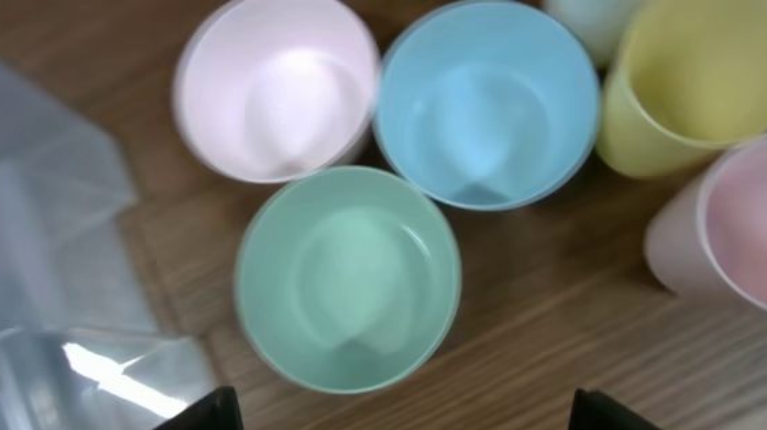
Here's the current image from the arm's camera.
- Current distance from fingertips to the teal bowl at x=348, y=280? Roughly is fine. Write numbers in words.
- nineteen centimetres
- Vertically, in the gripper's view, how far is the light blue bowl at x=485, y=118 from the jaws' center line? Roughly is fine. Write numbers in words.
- up by three centimetres
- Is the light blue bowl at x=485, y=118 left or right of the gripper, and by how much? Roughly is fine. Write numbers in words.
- right by four centimetres
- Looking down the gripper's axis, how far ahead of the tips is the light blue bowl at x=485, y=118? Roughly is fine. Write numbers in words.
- twenty-two centimetres
